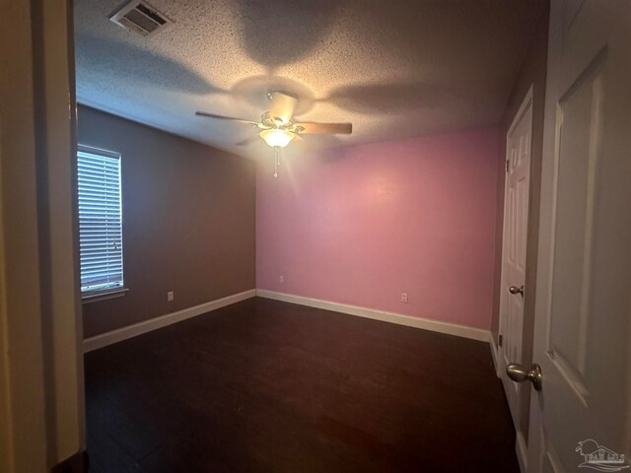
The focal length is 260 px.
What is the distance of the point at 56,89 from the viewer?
350 millimetres

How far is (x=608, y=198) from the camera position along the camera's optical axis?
1.44ft

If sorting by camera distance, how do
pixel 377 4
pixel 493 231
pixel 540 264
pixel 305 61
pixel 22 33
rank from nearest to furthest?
pixel 22 33 → pixel 540 264 → pixel 377 4 → pixel 305 61 → pixel 493 231

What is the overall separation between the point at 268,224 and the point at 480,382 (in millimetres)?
3411

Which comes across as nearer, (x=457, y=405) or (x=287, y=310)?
(x=457, y=405)

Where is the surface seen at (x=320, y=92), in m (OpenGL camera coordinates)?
(0.04, 1.18, -2.13)

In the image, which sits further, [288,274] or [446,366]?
[288,274]

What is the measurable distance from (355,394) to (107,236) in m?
2.82

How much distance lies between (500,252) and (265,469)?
8.15 feet

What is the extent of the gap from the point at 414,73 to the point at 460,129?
1.39 metres

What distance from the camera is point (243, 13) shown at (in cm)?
138

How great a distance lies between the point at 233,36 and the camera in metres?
1.54

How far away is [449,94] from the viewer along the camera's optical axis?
2.16m

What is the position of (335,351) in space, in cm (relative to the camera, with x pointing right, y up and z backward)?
(21, -118, -267)

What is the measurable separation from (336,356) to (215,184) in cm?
279

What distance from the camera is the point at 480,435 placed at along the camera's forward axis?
64.4 inches

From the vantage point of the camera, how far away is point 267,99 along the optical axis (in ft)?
7.38

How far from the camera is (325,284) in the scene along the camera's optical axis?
3.92 metres

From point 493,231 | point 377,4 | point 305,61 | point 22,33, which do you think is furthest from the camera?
point 493,231

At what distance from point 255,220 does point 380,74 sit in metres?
3.14

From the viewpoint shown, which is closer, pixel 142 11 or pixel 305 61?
pixel 142 11

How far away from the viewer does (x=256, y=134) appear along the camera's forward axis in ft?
10.3

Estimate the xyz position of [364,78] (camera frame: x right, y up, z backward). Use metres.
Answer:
(0.36, 1.18, -1.94)
